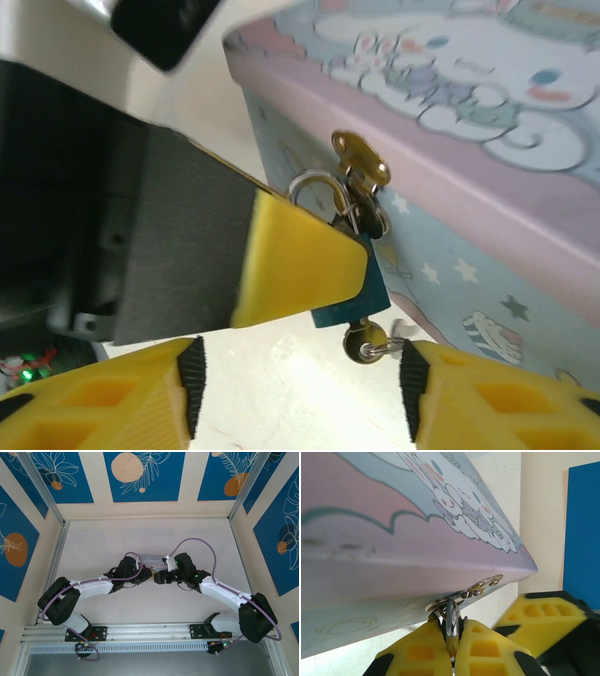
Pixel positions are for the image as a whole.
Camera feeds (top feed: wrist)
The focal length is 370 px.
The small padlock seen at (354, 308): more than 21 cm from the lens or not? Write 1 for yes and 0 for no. 0
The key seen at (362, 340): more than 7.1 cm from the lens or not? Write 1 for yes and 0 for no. 1
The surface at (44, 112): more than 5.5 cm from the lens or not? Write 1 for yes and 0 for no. 1
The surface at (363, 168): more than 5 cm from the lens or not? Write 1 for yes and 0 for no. 1
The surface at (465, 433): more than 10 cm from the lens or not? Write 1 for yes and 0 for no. 0
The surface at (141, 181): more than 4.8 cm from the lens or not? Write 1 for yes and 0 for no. 1
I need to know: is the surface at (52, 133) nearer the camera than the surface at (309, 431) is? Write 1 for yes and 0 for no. 1
